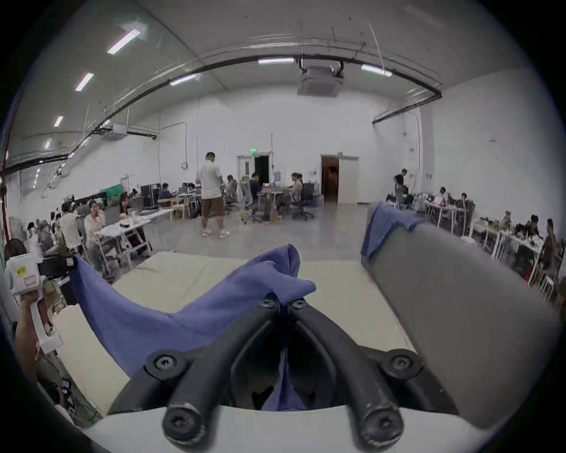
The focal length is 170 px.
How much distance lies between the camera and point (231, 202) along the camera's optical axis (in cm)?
570.9

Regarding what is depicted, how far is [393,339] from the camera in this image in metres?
0.563

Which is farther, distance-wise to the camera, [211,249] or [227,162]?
[227,162]

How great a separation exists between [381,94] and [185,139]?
9.450m

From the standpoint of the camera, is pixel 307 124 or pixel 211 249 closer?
pixel 211 249

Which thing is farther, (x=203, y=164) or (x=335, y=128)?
(x=335, y=128)

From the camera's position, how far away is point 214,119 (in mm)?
6164

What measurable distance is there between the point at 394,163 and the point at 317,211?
183.91 inches

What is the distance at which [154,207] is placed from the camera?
6784 mm

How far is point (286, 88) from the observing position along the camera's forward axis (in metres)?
5.648

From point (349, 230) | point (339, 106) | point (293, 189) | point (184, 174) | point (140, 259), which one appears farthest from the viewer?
point (184, 174)

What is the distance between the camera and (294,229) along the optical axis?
3.819 metres

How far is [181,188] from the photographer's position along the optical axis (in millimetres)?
5520

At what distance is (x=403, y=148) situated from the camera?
19.578 ft

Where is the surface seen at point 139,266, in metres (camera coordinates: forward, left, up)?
(1.130, 1.303, -0.364)

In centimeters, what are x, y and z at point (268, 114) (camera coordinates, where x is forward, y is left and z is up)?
(607.0, 58.9, 475.7)

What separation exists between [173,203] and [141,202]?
2.758 meters

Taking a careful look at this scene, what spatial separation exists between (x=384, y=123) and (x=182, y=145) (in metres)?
9.453

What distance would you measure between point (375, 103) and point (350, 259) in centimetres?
746.9

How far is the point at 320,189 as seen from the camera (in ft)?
22.414

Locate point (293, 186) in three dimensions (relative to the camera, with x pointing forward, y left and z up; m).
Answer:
(4.968, -0.310, 1.213)

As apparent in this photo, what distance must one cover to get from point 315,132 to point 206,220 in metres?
5.653

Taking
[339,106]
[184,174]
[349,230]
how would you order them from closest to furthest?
[349,230] < [339,106] < [184,174]
